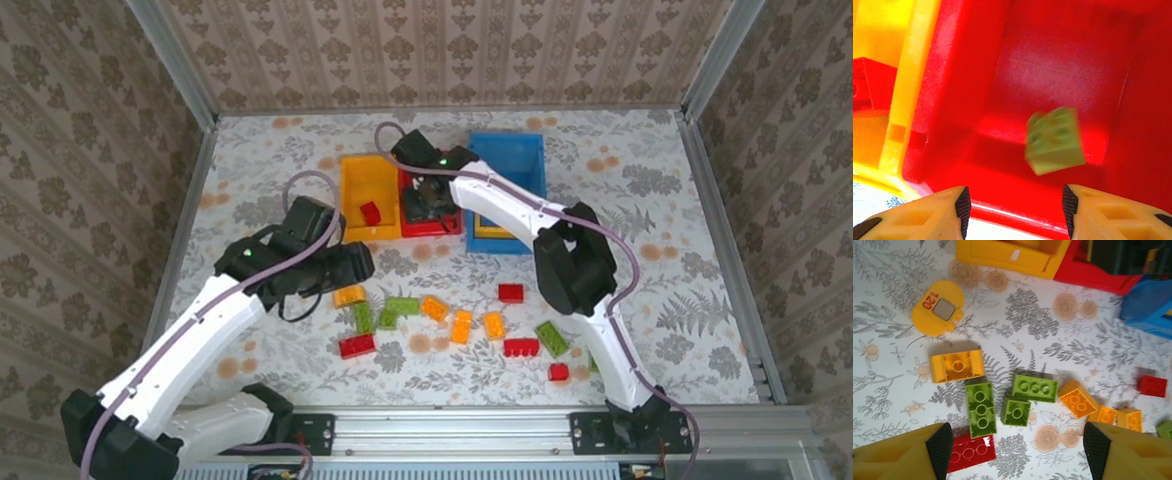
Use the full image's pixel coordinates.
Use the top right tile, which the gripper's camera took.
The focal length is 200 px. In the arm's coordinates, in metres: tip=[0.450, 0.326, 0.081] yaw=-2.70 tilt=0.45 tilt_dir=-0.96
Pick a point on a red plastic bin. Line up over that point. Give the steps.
Red plastic bin: pixel (1067, 60)
Going straight down, the gripper lands at: (1021, 166)
Offset right in the image: about 0.036 m
Offset up in the image: about 0.079 m
Image right, in the arm's axes = (cos(yaw), sin(yaw)) = (cos(-2.70), sin(-2.70)) = (-0.904, -0.427)
Image up, in the arm's axes = (-sin(yaw), cos(yaw)) = (0.427, -0.904)
Move = offset right * image right + offset up * image up = 0.036 * (-0.904, -0.427) + 0.079 * (0.427, -0.904) = (0.001, -0.087) m
New position = tip + move = (0.450, 0.326) + (0.001, -0.087) = (0.451, 0.239) m
Length of the move = sqrt(0.001^2 + (-0.087)^2) = 0.087 m
Lined up already (within 0.02 m)? 0.087 >= 0.02, so no
